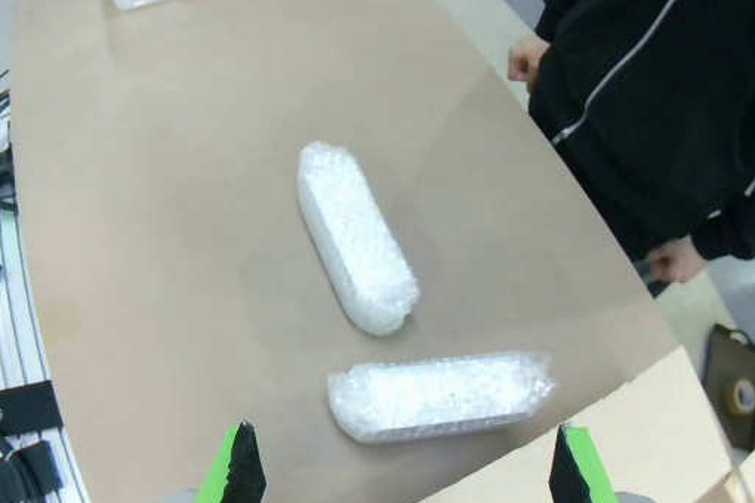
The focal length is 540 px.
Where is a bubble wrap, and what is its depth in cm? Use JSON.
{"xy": [372, 278], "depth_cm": 42.9}
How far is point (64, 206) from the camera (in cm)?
50.4
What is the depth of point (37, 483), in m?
0.506
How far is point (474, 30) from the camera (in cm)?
189.5
